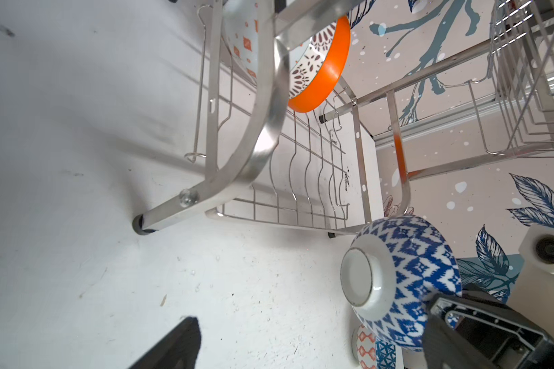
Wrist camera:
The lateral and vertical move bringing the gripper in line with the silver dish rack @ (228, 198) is 4.4cm left and 3.0cm up.
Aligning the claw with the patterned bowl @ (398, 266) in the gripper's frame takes 7.1cm right and 4.0cm down.
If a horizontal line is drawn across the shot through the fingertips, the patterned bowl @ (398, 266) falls above it.
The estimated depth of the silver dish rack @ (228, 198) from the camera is 12.6cm.
